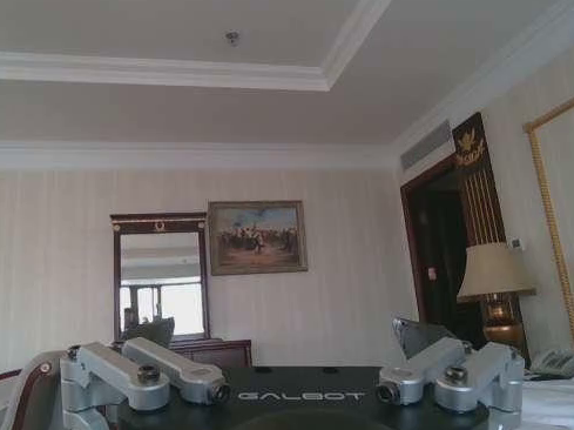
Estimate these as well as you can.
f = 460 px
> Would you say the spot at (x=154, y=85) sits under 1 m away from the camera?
no
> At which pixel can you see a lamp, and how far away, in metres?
(x=494, y=274), 2.67 m
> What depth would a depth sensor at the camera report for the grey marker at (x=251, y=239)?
not in the image
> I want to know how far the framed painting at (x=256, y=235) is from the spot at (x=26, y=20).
about 2.17 m
